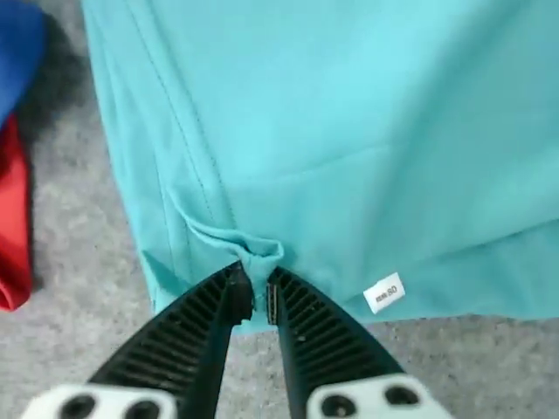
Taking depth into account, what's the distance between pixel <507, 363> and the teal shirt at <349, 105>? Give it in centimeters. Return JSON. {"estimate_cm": 13.7}
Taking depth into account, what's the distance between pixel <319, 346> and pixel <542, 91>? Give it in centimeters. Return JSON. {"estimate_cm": 11.2}
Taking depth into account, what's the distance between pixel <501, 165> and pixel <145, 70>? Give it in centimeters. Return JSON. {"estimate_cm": 12.4}
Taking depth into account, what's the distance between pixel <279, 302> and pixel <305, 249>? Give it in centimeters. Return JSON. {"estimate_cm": 3.4}
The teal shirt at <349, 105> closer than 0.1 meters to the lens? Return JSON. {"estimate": false}
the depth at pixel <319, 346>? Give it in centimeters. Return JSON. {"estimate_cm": 9.1}
